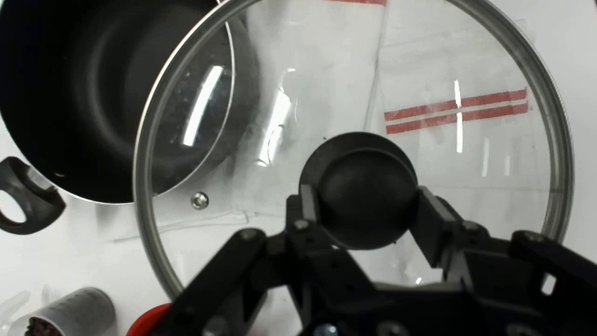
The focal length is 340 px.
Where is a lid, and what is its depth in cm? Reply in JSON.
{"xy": [417, 71], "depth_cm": 36.9}
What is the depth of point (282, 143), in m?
0.40
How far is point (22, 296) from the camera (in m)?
0.48
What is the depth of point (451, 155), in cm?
37.6
